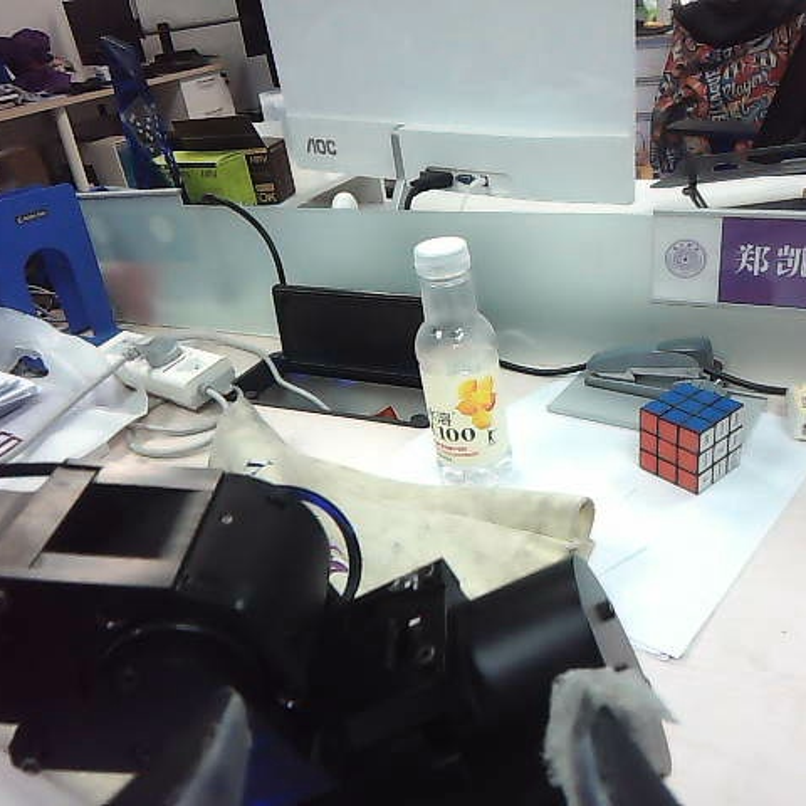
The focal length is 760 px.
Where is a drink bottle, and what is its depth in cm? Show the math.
Position in the image: (457, 361)
Edge pixels: (418, 363), (498, 353)
Apparent span = sqrt((498 - 418)^2 + (363 - 353)^2) = 81 px
Real span ≈ 6.4 cm
Depth = focal length * real span / apparent span = 760 * 6.4 / 81 = 60.0 cm
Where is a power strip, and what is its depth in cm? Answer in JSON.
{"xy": [188, 371], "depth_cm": 79.1}
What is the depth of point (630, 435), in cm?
68.1
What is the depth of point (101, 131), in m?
3.915
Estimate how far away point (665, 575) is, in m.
0.527
